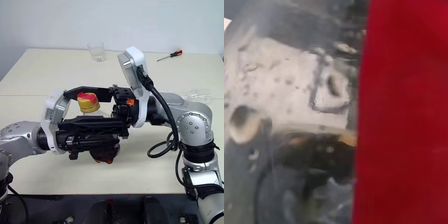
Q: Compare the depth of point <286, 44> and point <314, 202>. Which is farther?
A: point <286, 44>
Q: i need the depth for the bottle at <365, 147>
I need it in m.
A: 0.083
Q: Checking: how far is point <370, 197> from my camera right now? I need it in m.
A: 0.078
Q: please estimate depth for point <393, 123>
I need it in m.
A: 0.084
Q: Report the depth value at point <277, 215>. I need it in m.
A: 0.075
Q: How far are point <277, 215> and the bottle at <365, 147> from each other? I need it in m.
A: 0.027
